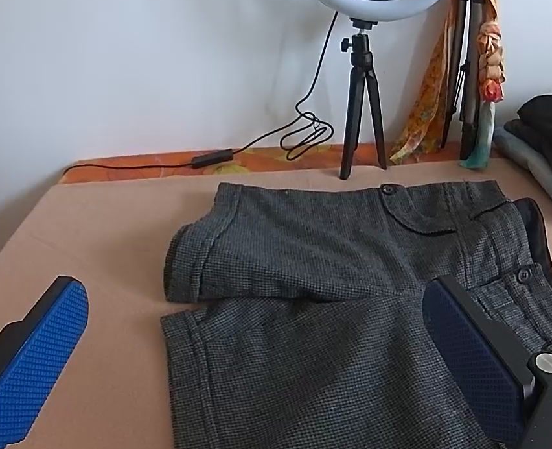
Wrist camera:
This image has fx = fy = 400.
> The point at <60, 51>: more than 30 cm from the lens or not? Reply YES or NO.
YES
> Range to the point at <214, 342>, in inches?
12
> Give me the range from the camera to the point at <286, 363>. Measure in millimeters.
299
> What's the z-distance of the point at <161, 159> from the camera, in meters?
0.62
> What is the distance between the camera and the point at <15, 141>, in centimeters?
61
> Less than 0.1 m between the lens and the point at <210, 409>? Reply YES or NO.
NO
